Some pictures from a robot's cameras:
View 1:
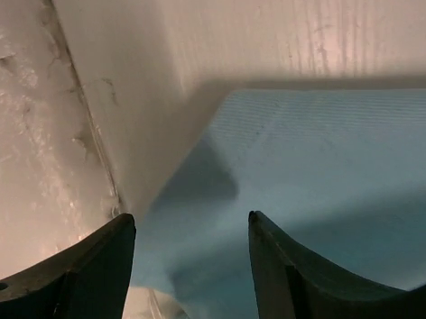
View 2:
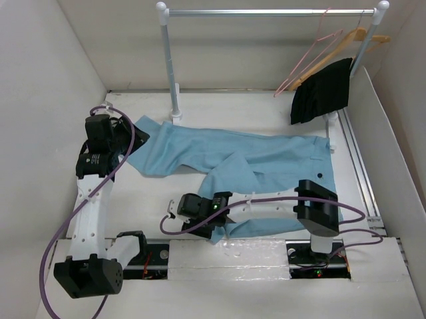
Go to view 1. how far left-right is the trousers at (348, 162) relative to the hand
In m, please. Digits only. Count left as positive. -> -0.07
